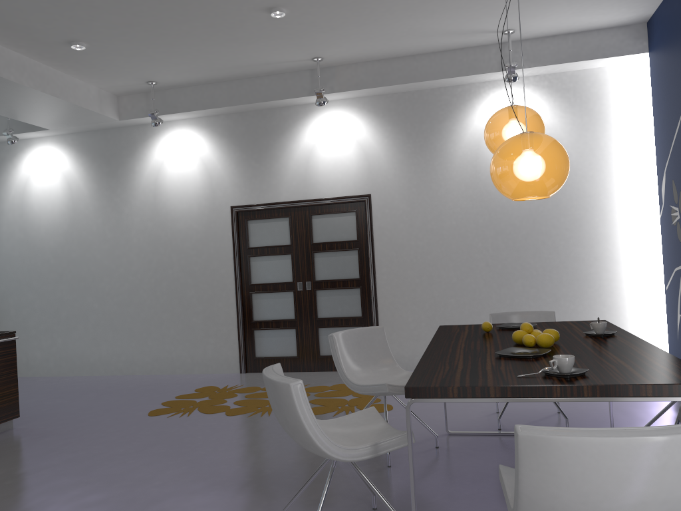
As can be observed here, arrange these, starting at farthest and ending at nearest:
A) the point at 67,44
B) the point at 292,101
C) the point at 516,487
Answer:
the point at 292,101 → the point at 67,44 → the point at 516,487

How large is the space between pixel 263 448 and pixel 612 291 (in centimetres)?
414

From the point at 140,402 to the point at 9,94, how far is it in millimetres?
3414

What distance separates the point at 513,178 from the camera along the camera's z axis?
104 inches

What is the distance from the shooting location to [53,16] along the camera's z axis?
4.98m

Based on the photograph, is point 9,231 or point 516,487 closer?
point 516,487

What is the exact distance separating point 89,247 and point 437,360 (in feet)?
20.4

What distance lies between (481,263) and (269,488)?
3.94 metres

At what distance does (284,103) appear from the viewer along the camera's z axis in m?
6.97

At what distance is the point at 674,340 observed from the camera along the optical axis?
224 inches

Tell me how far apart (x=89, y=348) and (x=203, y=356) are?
5.35ft

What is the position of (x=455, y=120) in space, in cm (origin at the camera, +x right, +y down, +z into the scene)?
(129, -153, 665)

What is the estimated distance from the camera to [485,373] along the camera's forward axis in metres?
2.46

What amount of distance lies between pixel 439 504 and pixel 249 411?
102 inches

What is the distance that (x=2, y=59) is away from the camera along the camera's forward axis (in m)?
5.52

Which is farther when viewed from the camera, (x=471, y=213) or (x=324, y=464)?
(x=471, y=213)

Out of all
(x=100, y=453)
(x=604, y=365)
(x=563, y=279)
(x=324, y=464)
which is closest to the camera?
(x=604, y=365)

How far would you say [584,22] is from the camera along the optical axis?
19.1 ft

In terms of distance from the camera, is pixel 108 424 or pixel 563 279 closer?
pixel 108 424

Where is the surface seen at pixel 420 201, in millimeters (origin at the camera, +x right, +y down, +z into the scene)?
(916, -612, 6739)

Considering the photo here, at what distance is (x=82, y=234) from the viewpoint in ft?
25.5

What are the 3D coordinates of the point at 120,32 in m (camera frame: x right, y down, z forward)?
(-2.00, -2.03, 5.38)

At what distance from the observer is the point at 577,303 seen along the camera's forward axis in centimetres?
635
